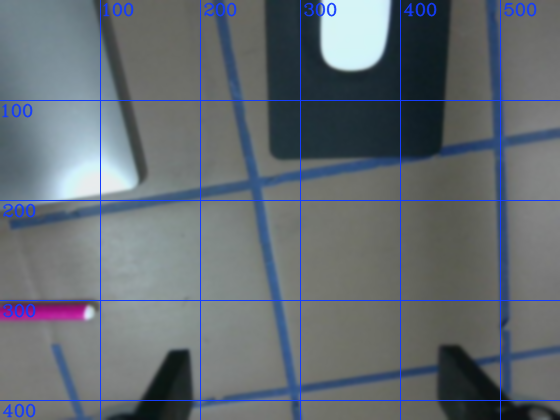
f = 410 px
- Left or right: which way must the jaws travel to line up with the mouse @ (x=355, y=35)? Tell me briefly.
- Hmm, right.
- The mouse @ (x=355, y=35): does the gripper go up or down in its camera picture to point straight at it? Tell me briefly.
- Move up in the image.
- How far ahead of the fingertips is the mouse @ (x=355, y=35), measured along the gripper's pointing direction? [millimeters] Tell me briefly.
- It's 214 millimeters.
